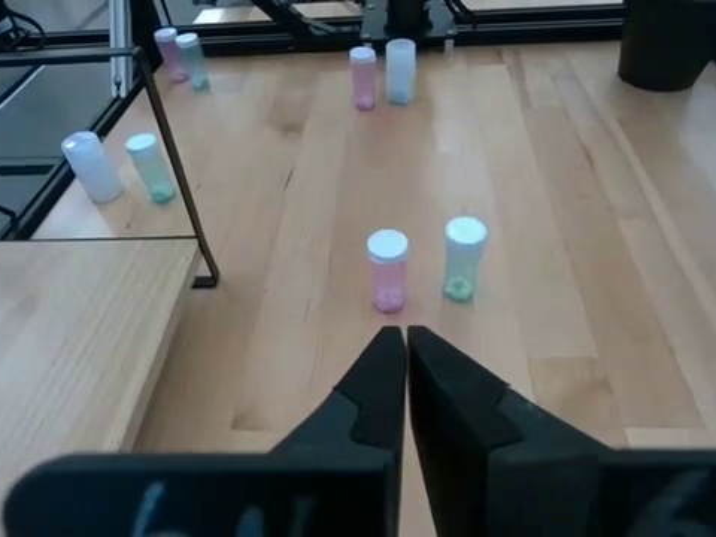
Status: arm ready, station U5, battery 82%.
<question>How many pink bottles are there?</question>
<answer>Three pink bottles.</answer>
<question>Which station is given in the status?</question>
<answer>The station is U5.</answer>
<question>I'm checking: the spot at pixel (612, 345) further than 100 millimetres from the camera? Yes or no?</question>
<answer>Yes.</answer>
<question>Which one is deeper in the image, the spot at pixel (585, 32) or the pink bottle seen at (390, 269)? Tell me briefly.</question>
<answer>The spot at pixel (585, 32).</answer>
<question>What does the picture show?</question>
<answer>A black gripper points over a light wooden table holding small pink, green and white bottles, with a raised wooden shelf on the left and a black container at the upper right.</answer>
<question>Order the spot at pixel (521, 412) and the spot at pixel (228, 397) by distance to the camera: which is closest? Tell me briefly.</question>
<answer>It's the spot at pixel (521, 412).</answer>
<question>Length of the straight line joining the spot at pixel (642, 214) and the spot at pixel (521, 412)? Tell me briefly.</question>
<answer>My estimate is 409 millimetres.</answer>
